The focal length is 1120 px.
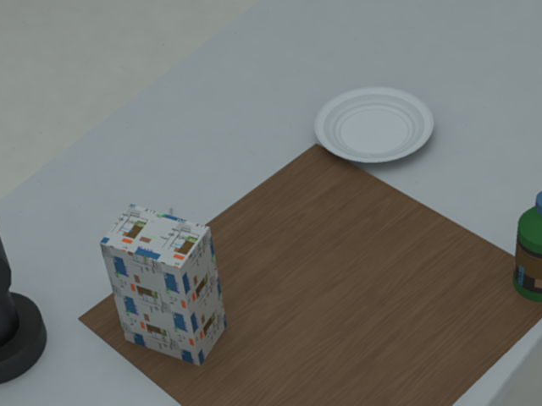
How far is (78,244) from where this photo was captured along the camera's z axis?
1.40m

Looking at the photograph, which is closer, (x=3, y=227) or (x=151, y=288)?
(x=151, y=288)

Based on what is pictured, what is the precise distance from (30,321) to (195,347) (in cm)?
20.0

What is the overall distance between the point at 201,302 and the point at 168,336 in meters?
0.06

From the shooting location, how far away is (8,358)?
1233 mm

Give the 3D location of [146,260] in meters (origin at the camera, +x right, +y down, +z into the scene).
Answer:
(-0.128, 0.059, 1.149)

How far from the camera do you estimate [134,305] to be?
122.1 cm

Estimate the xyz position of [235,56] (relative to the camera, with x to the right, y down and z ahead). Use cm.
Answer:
(-5.3, -21.9, 166.6)

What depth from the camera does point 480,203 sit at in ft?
4.58

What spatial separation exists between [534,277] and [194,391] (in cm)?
39.7

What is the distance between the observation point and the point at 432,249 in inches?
52.87

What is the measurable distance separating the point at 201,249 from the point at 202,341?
0.400ft

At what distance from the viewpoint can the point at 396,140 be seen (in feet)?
4.87

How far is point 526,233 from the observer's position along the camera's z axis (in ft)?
3.99

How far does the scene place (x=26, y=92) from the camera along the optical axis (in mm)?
2658
